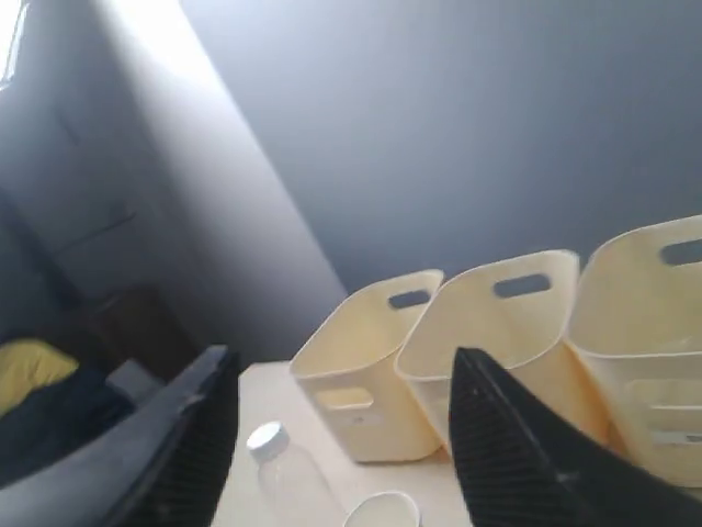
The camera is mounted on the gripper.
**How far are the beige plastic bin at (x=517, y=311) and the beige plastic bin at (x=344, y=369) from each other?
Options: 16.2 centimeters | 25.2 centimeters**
25.2 centimeters

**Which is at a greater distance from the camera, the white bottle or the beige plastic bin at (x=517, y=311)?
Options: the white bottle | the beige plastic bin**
the beige plastic bin

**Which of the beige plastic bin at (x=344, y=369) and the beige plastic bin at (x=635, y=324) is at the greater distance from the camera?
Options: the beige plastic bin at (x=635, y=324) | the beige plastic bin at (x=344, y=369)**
the beige plastic bin at (x=344, y=369)

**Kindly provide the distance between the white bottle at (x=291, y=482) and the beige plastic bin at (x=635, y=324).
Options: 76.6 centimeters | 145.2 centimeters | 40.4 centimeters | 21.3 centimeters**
40.4 centimeters

